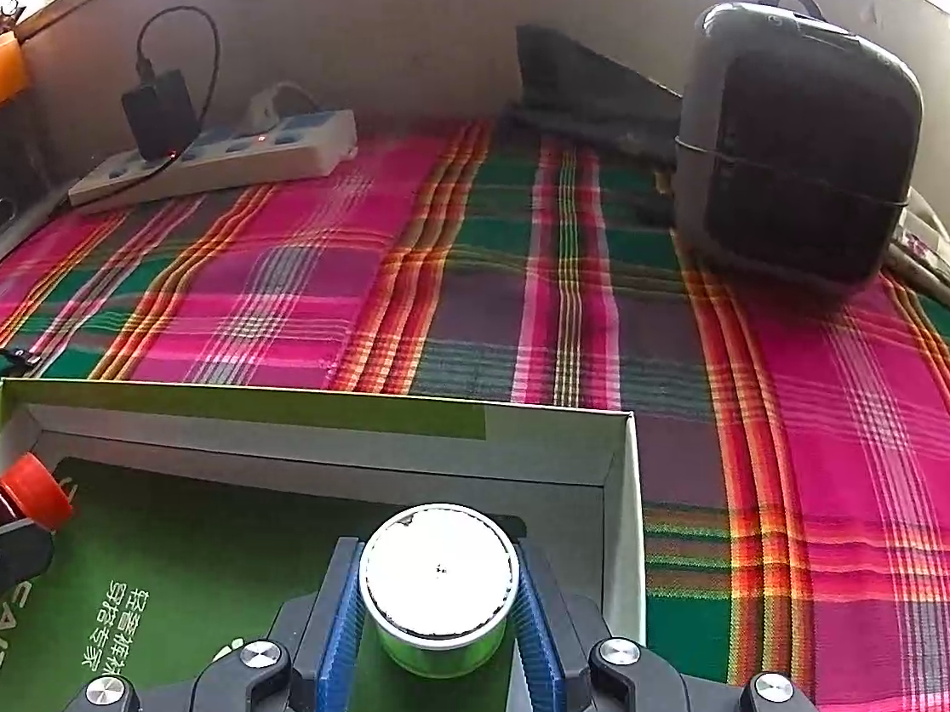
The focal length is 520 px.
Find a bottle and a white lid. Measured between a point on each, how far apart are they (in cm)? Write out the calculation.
Bottle: pixel (9, 503), depth ≈ 12.7 cm
White lid: pixel (437, 583), depth ≈ 10.7 cm
Difference across the image ≈ 13.8 cm
Depth difference = 12.7 - 10.7 = 2.0 cm
Distance = sqrt(difference across the image^2 + depth difference^2) = sqrt(13.8^2 + 2.0^2) = 13.9 cm
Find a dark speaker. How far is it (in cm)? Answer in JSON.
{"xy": [792, 159], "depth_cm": 16.1}
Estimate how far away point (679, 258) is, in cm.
23.1
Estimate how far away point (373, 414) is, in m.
0.142
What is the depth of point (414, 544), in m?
0.113
